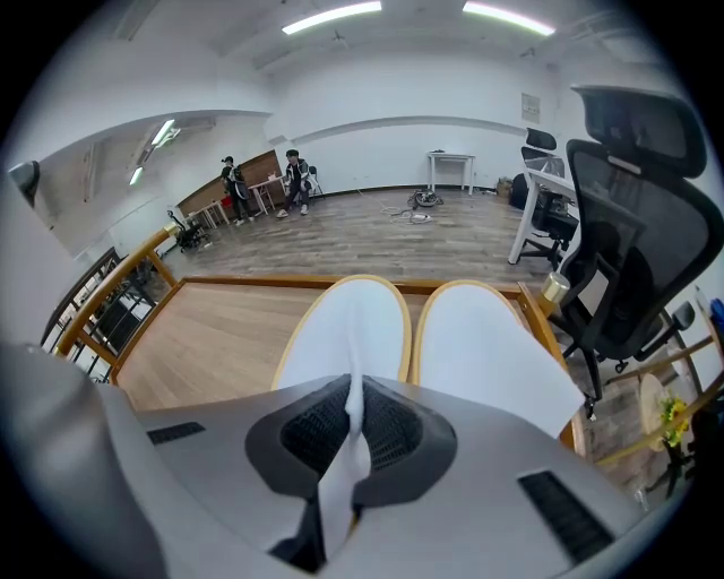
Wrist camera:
**Can you tell how much farther the camera is from the point at (326, 180) than from the point at (463, 255)?**
2.17 m

**Tell me how far into the scene the point at (482, 261) sits, measured from the camera.**
1.25 m

**Tell me which of the point at (483, 243) and the point at (505, 269) is more distant from the lens.**
the point at (483, 243)

**From this vantage point, how far off is the point at (344, 257)?**
1.58 m

**Tell me the distance between the camera and the point at (364, 192).**
3.51 m

